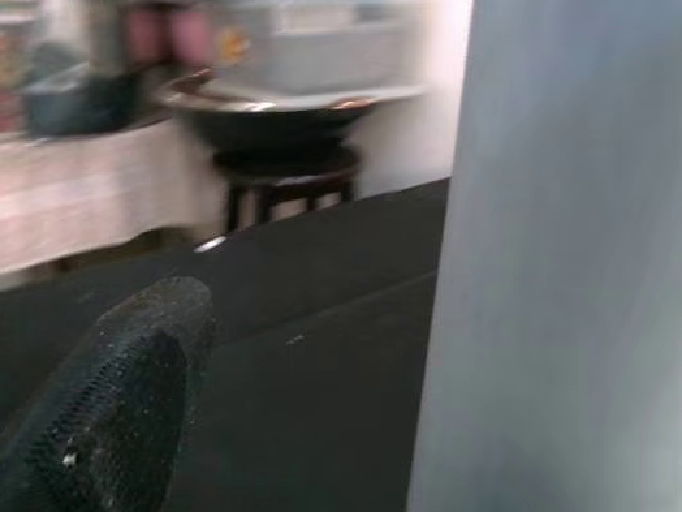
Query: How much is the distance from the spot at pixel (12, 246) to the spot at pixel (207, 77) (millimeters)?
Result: I'd say 360 millimeters.
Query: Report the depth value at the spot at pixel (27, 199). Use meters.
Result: 0.714 meters from the camera.
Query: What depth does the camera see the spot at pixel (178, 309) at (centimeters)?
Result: Looks like 7.1 centimeters.
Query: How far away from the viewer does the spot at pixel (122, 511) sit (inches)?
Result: That's 2.5 inches.
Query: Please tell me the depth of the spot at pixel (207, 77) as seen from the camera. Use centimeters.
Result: Somewhere near 76.9 centimeters.
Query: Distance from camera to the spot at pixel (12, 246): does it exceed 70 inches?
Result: No
